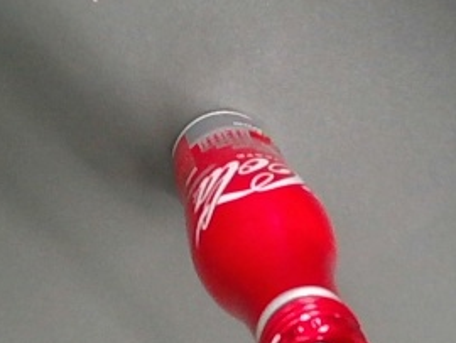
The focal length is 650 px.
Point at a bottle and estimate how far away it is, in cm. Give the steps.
Position in the image: (262, 235)
Endpoints: (215, 299), (329, 224)
Size in pixels = √((329 - 215)² + (299 - 224)²) = 136 px
Physical size ≈ 4.5 cm
Depth = focal length · physical size / size in pixels = 650 · 4.5 / 136 = 21.5 cm
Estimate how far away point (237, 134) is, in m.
0.279
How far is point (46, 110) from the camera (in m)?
0.298
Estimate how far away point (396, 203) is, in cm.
36.1
